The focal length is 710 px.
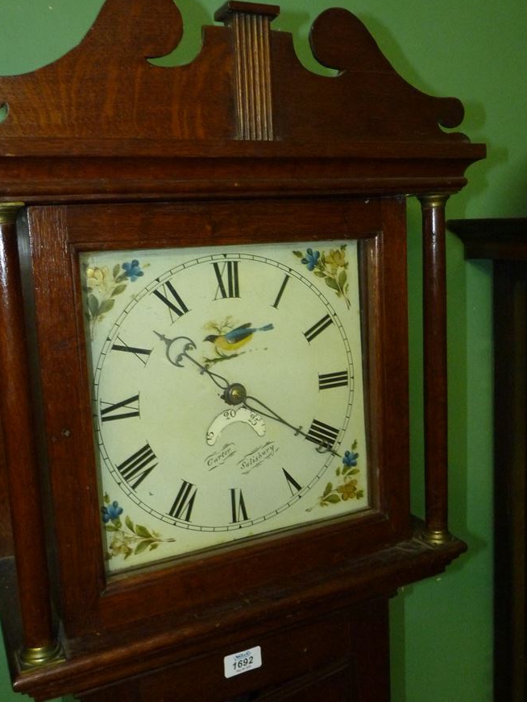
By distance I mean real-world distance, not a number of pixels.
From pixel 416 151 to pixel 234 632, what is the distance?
22.1 inches

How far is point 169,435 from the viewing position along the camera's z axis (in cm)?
74

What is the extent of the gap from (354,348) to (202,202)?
0.84ft

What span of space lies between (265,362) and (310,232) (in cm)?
15

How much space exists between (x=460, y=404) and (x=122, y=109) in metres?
0.75

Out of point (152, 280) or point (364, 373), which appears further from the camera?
point (364, 373)

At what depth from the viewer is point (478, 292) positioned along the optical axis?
3.77 ft

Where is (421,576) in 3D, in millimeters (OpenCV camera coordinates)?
(192, 273, 872)

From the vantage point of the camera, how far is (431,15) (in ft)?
3.47

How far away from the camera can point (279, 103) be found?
732 mm

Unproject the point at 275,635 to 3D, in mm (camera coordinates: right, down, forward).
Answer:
(14, 328, 836)

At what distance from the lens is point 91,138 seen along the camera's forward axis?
63 cm

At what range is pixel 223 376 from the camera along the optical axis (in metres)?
0.76

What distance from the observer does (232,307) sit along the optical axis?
76 centimetres

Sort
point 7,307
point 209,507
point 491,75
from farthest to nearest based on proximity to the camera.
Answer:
1. point 491,75
2. point 209,507
3. point 7,307

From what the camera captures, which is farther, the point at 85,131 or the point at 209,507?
the point at 209,507

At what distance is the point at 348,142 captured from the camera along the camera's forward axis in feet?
2.48

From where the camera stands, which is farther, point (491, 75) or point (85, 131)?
point (491, 75)

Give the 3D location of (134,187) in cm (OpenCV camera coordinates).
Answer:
(-12, -15, 66)

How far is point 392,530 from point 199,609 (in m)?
0.26

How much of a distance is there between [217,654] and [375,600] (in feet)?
0.70

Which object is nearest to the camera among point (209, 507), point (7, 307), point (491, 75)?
point (7, 307)

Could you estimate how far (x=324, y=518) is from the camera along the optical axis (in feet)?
2.78
